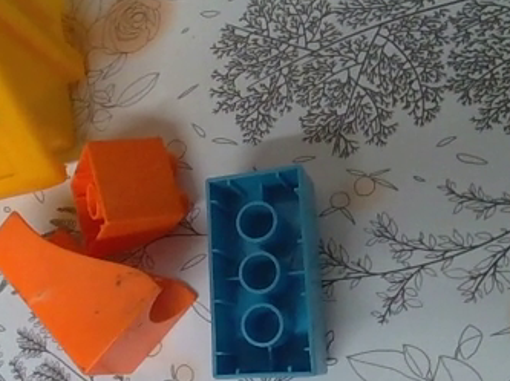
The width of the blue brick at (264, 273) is 3.3 cm.
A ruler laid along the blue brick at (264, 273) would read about 6.3 cm.
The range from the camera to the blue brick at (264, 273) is 18.9 cm.
